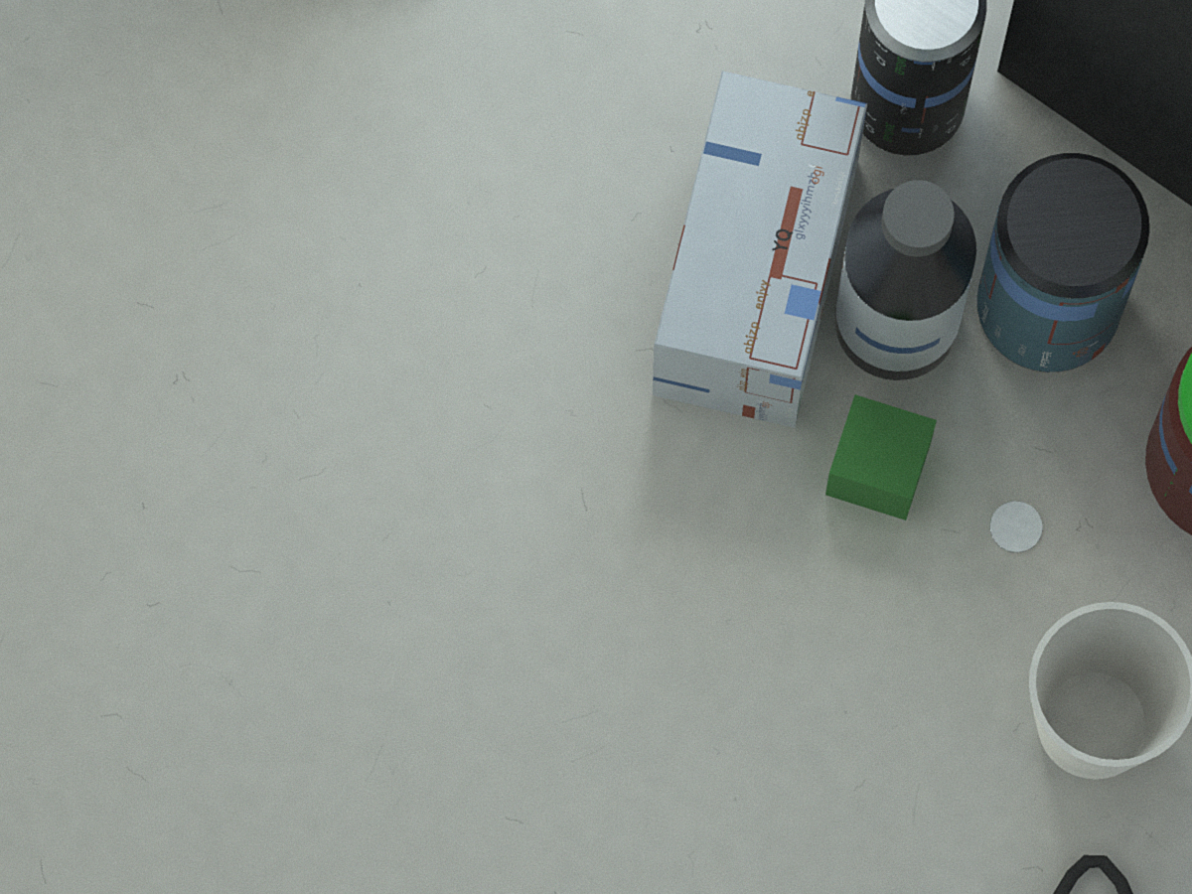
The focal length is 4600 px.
<question>How much distance lies between the can near (1062, 261) and the box near (757, 249), point to point? (Unit: metres)</question>
<answer>0.14m</answer>
<question>How far does the camera sit from the cup near (1110, 688)? (Unit: metres)</question>
<answer>2.05m</answer>
<question>distance camera the spot at (783, 165)
(Unit: metres)</question>
<answer>2.03m</answer>
<question>Estimate how far from the lens the box near (757, 249) is. (Unit: metres)</question>
<answer>2.02m</answer>
<question>The bottle near (904, 281) is how far from the cup near (1110, 688)? (Unit: metres)</question>
<answer>0.22m</answer>
<question>How far back from the lens is the spot at (1075, 874)? (Unit: metres)</question>
<answer>2.02m</answer>
